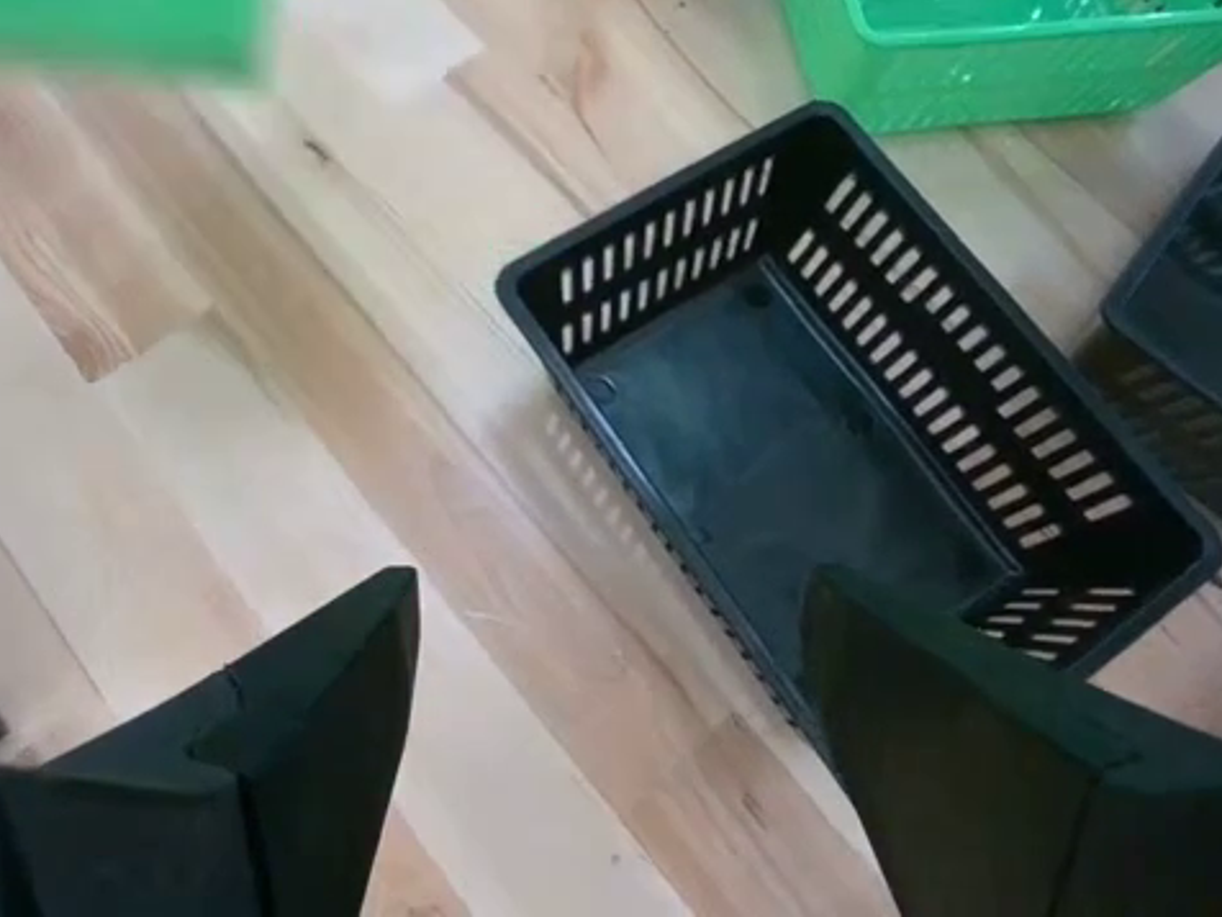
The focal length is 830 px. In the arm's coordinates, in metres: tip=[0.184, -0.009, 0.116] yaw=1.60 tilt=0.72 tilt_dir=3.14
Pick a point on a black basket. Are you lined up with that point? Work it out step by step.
Black basket: pixel (853, 468)
Where the gripper would land if lowered vertically: (572, 689)
Offset right in the image ≈ 0.086 m
Offset up in the image ≈ 0.065 m
Image right, in the arm's axes = (cos(yaw), sin(yaw)) = (cos(1.60), sin(1.60)) = (-0.029, 1.000)
Image up, in the arm's axes = (-sin(yaw), cos(yaw)) = (-1.000, -0.029)
Move = offset right * image right + offset up * image up = 0.086 * (-0.029, 1.000) + 0.065 * (-1.000, -0.029) = (-0.067, 0.084) m
New position = tip + move = (0.184, -0.009) + (-0.067, 0.084) = (0.117, 0.075) m
Distance to move = sqrt((-0.067)^2 + 0.084^2) = 0.107 m
Lined up (within 0.02 m)? 0.107 >= 0.02, so no
